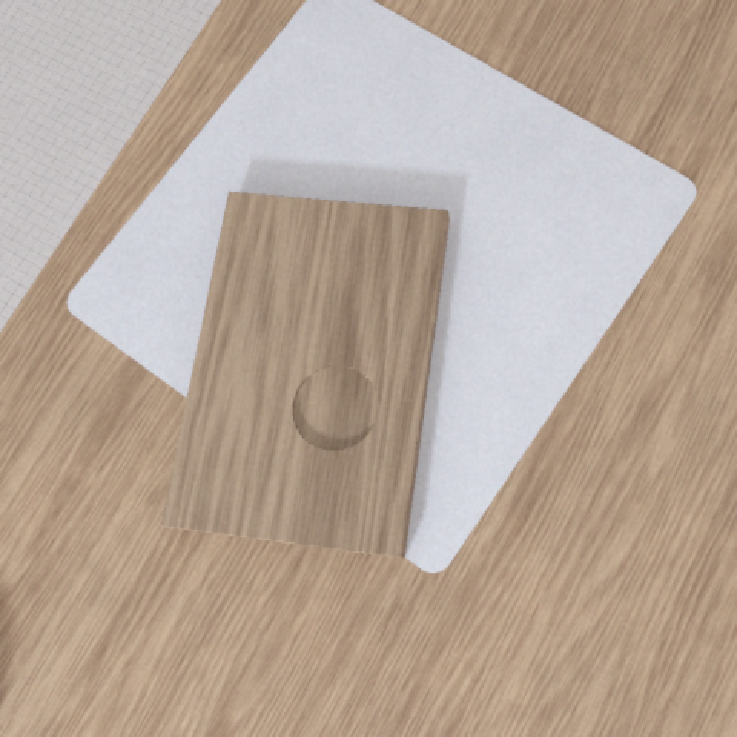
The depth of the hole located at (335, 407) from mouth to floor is 0.4 cm.
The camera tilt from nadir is 16 degrees.
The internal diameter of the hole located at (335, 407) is 4.7 cm.
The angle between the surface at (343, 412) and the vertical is 90 degrees.
